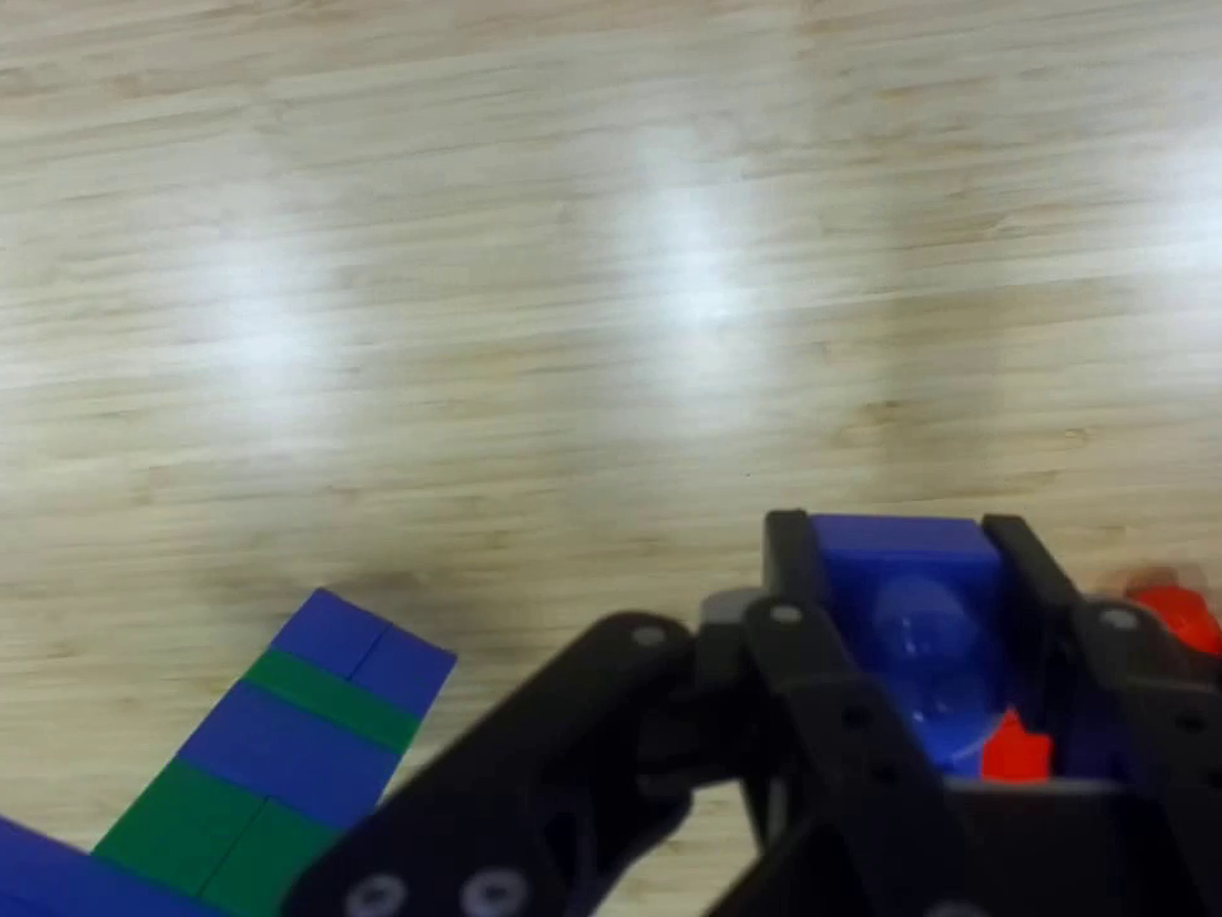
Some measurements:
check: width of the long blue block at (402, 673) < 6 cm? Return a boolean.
True

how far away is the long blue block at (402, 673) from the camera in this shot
36.6 cm

